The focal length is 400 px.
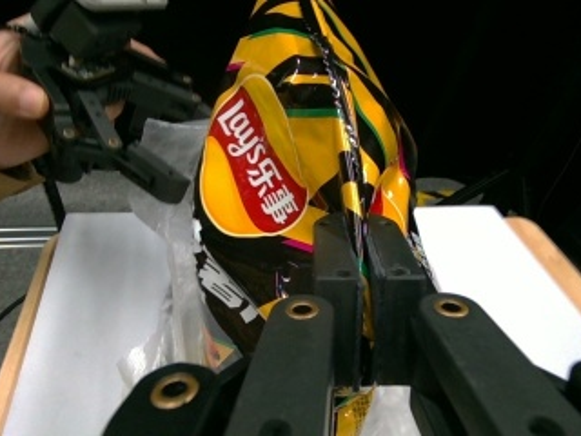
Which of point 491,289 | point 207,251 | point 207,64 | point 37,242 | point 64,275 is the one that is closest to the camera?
point 207,251

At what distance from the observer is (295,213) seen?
4.67 inches

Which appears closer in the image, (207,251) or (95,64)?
(207,251)

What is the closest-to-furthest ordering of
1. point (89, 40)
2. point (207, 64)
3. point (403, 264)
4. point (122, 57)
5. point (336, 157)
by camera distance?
1. point (403, 264)
2. point (336, 157)
3. point (89, 40)
4. point (122, 57)
5. point (207, 64)

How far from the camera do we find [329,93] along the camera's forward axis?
10.4 centimetres

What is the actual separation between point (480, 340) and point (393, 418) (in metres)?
0.256

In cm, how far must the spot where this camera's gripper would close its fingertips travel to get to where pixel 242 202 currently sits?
4.0

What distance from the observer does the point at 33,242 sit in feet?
3.962

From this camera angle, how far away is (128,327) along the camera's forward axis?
0.316 meters

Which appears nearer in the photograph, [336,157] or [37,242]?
[336,157]

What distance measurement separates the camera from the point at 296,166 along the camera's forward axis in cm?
11.6

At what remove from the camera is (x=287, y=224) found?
12.0 cm

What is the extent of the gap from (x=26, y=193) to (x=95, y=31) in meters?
1.370

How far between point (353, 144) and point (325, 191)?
0.053 feet

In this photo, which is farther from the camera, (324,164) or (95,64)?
(95,64)

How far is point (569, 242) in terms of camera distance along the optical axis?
1.382 m

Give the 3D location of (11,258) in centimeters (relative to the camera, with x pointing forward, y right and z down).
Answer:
(115.6, -77.6, 11.4)

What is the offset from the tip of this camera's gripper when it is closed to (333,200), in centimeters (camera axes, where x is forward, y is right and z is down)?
(-0.4, -0.5, -1.1)

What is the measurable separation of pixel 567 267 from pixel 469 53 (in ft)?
2.856

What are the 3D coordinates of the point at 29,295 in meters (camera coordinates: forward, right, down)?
(0.348, -0.219, 0.065)

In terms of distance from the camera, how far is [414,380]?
76 millimetres

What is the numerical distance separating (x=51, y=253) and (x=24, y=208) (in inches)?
44.04

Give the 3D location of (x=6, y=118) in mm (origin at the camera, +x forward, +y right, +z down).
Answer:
(268, -183, -64)

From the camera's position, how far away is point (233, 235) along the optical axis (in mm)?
132

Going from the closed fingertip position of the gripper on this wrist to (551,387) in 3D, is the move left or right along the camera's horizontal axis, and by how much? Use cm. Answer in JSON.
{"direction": "right", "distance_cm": 1.7}

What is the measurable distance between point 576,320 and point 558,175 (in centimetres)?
106.1

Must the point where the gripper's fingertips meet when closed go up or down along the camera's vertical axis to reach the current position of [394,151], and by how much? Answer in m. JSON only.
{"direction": "up", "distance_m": 0.029}
